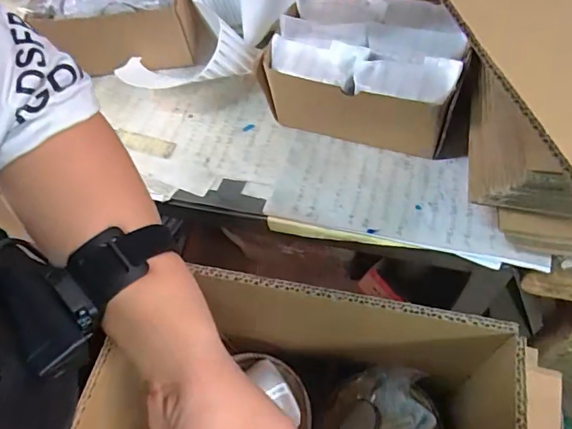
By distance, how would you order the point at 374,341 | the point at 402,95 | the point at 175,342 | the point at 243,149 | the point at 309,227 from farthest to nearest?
the point at 243,149 → the point at 309,227 → the point at 402,95 → the point at 374,341 → the point at 175,342

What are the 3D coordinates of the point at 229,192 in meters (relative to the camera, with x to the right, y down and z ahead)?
(-0.064, -0.025, 0.536)

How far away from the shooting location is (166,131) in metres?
0.593

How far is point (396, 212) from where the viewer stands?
489 mm

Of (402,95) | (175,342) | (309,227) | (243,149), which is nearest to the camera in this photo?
(175,342)

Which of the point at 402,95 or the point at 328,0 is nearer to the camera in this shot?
the point at 402,95

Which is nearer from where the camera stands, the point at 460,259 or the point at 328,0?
the point at 460,259

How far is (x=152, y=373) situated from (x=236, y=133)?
13.87 inches

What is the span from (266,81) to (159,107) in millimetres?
168

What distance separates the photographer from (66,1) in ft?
1.883

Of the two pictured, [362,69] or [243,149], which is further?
[243,149]

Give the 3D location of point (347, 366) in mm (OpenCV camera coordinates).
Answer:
(63, 154, 477)

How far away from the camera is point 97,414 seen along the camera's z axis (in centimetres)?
33.7

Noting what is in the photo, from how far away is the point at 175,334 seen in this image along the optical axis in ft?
0.895

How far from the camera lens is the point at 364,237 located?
1.599 feet

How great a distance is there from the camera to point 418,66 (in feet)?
1.559

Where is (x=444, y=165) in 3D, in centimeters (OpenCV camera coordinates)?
(17.7, -5.5, 50.7)

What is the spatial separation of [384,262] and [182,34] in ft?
1.252

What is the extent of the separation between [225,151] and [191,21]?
0.626 ft

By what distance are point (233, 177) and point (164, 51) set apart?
0.679ft

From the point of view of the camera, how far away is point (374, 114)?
0.489m

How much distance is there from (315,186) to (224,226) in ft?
0.382

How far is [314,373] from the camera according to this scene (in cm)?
53.2
